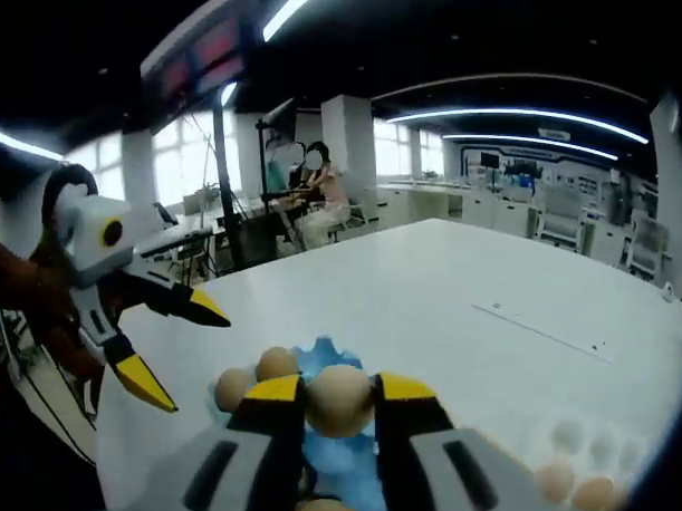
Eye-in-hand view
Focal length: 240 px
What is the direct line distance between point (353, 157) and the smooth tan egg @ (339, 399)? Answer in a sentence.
A straight line from point (353, 157) to the smooth tan egg @ (339, 399) would be 429 cm long.
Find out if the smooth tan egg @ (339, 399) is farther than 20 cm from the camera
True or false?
False
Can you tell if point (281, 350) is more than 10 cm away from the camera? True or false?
True
